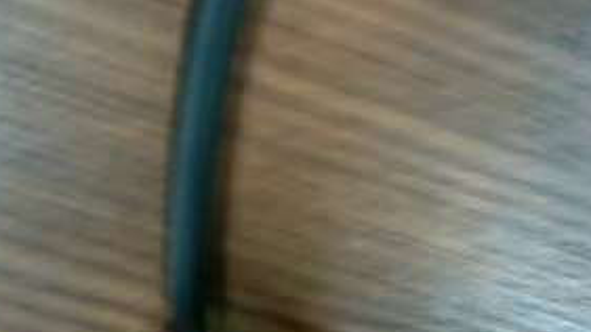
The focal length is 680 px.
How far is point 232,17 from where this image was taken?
70 millimetres

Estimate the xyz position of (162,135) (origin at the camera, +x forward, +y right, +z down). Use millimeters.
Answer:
(79, -16, -4)

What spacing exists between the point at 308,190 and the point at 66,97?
30 millimetres

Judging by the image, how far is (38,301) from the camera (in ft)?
0.30

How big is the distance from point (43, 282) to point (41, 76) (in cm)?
3.0

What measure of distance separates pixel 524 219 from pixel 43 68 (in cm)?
6.0

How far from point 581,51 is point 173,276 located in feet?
0.18

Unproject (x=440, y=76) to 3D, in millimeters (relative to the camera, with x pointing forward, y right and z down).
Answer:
(76, 16, -10)

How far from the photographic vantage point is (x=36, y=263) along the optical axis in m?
0.09

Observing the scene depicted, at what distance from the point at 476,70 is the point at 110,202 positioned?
0.150 feet

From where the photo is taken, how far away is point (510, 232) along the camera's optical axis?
0.09 metres

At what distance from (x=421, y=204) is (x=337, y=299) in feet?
0.06

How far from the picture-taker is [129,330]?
0.09 m

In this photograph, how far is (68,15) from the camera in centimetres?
7.1

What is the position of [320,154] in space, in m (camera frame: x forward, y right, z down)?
(0.081, 0.003, -0.001)

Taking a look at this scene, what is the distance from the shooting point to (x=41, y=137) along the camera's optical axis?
0.08 m

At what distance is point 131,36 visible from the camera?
2.86 inches

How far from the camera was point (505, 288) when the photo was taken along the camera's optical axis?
0.299ft
